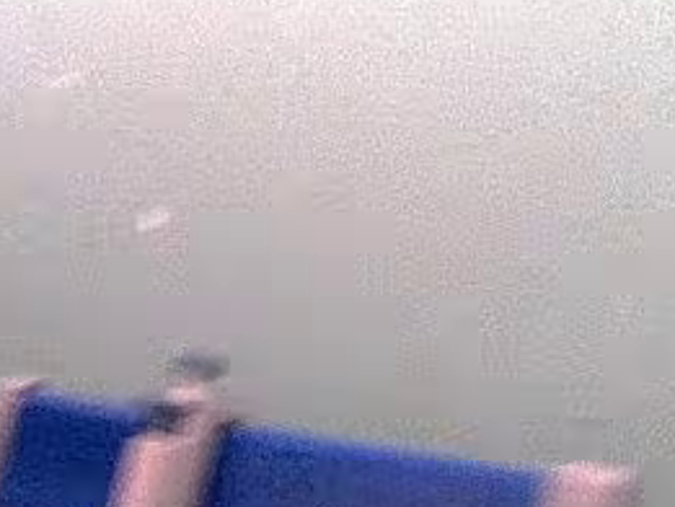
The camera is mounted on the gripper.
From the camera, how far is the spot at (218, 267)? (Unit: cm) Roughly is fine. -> 55 cm
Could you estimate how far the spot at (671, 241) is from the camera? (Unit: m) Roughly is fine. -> 0.43 m
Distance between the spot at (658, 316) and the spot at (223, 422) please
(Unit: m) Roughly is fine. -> 0.18 m
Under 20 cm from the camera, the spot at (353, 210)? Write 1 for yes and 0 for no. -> 0
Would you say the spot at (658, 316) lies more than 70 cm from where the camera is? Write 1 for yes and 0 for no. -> 0
